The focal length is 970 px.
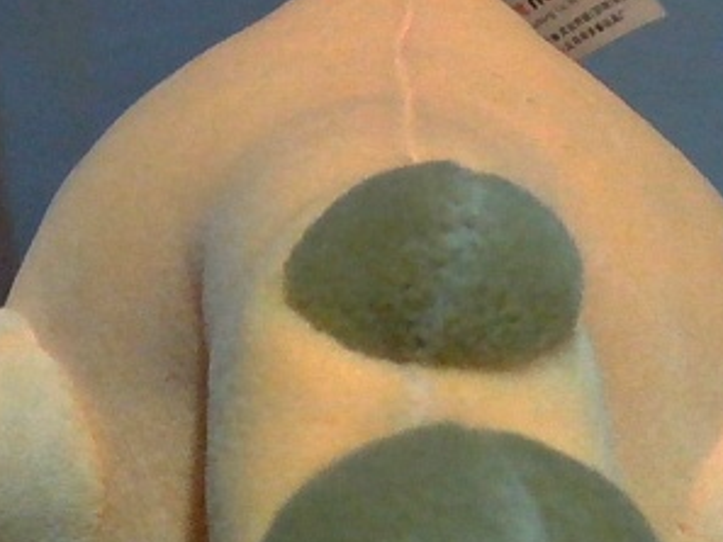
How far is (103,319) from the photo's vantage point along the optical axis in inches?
4.63

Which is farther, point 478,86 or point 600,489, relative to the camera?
point 478,86

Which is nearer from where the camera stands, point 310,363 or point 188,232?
point 310,363

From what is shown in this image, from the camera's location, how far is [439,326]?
0.068m

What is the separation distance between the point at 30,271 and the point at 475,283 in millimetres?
79

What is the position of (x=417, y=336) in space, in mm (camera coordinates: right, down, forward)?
(4, 5, 68)

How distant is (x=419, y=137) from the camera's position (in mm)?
105

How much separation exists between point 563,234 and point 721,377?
0.058 m

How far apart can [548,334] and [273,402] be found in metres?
0.021

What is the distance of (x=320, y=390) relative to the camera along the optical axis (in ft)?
0.230

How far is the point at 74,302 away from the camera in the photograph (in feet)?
0.396

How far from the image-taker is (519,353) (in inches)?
2.77

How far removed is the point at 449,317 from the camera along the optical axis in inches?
2.66

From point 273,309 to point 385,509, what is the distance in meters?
0.022

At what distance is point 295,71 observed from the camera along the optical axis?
0.124m

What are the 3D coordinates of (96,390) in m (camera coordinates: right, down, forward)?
(-0.032, 0.014, 0.116)

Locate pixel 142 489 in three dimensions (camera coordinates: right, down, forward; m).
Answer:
(-0.025, 0.025, 0.112)

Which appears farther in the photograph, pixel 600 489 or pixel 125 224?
pixel 125 224

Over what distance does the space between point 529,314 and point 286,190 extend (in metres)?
0.034

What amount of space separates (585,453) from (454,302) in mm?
16

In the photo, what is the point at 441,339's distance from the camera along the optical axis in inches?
2.68
